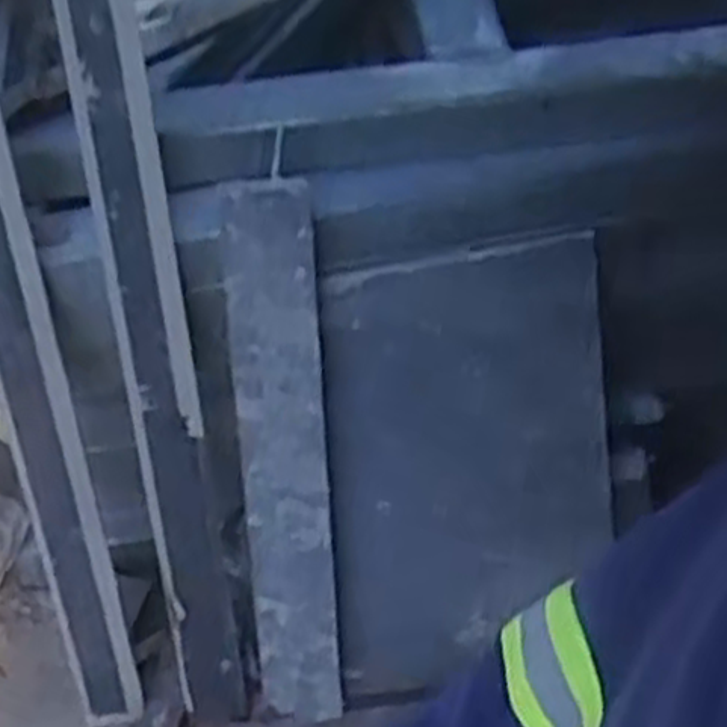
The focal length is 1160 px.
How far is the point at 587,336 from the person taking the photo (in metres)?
1.50

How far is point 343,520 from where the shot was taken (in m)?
1.48

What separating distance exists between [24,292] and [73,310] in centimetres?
5.9

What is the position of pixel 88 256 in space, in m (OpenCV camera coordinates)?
(-0.315, -0.123, 1.318)

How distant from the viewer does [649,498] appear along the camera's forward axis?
1634 mm

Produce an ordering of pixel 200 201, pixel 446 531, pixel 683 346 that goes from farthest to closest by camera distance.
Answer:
1. pixel 683 346
2. pixel 446 531
3. pixel 200 201

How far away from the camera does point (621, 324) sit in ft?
5.34

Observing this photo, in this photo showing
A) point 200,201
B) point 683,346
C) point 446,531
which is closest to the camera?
point 200,201

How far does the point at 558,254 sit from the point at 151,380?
0.52m

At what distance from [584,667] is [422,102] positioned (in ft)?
3.59

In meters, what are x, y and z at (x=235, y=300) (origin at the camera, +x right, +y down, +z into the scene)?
(-0.152, -0.075, 1.363)

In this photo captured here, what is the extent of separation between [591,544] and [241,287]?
0.64 meters

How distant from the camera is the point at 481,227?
1.39 meters

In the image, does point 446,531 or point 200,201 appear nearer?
point 200,201

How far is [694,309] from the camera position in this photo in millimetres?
1612

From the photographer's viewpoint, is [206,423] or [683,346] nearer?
[206,423]

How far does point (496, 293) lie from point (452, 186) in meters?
0.15

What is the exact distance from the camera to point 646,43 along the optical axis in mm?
1318

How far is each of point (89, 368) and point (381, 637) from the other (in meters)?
0.54

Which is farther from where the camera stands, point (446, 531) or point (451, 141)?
point (446, 531)

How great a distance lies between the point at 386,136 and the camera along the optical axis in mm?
1370

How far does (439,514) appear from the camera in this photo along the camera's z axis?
59.59 inches

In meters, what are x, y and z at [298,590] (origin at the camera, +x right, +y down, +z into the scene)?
(-0.084, 0.294, 1.503)
